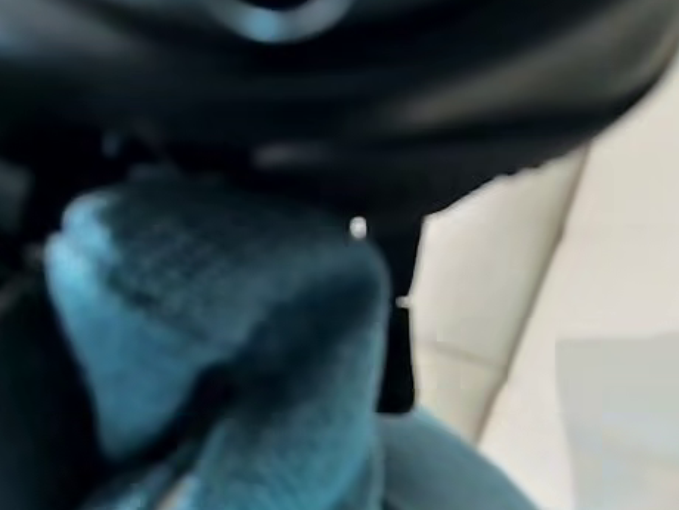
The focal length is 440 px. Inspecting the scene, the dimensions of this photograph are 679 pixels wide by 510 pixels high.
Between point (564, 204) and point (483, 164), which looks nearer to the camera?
point (483, 164)

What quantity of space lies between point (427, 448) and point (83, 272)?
0.273 ft

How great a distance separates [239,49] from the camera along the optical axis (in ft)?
0.178

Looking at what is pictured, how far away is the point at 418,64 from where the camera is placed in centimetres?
5.8

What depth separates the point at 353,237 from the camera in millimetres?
73

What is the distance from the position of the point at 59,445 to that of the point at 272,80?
0.201 ft

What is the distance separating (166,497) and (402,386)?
0.057 meters

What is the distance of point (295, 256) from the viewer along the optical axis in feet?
0.219

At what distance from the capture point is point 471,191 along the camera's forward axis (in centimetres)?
7.6

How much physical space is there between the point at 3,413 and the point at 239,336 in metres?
0.034

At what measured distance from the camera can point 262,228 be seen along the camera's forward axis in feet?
0.215

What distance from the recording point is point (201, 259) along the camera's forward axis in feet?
0.199

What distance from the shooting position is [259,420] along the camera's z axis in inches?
2.50

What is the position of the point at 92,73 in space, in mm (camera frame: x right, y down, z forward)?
(-29, -21, 54)

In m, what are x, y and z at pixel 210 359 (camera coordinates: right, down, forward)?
(-0.019, 0.015, 0.062)

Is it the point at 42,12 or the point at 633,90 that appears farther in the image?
the point at 633,90

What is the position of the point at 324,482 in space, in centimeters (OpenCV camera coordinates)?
(-0.2, 3.6, 6.6)

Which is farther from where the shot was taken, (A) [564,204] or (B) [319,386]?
(A) [564,204]

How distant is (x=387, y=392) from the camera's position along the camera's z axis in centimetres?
9.8

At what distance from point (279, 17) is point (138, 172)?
0.029 meters

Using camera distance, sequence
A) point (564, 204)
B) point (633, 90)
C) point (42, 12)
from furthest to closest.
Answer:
point (564, 204) → point (633, 90) → point (42, 12)

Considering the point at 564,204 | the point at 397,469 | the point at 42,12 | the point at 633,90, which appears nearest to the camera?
the point at 42,12

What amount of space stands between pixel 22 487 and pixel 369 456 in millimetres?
55
